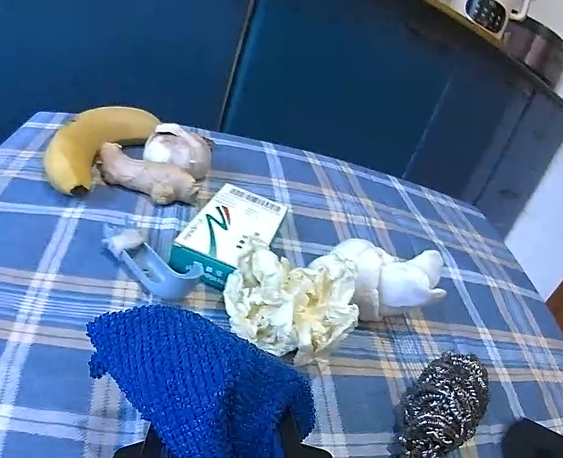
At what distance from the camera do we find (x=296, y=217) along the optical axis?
12.88 inches

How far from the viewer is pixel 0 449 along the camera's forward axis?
116 mm

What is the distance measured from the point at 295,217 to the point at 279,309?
149mm

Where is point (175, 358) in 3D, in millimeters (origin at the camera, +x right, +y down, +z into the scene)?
(-27, 32, 97)

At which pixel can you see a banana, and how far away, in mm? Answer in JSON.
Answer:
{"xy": [90, 145], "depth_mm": 291}

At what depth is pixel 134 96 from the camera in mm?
547

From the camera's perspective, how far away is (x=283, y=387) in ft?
0.361

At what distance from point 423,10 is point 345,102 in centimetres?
24.8

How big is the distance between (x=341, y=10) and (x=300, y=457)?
67.2cm

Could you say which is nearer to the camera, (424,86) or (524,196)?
(424,86)

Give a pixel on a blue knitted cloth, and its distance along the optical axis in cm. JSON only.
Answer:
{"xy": [203, 385], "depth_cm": 9.2}

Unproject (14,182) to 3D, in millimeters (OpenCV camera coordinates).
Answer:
(-197, -44, 262)

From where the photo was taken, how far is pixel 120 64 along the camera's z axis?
507 mm

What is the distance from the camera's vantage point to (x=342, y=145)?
0.794 metres

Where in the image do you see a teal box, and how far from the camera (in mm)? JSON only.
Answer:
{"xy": [230, 235], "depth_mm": 248}

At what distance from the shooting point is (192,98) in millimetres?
595

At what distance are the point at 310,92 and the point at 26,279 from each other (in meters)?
0.588

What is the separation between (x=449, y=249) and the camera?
37.1 cm

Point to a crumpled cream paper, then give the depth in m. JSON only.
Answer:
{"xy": [290, 305], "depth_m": 0.186}

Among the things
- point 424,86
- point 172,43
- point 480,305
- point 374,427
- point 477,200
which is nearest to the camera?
point 374,427

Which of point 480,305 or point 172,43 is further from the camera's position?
point 172,43
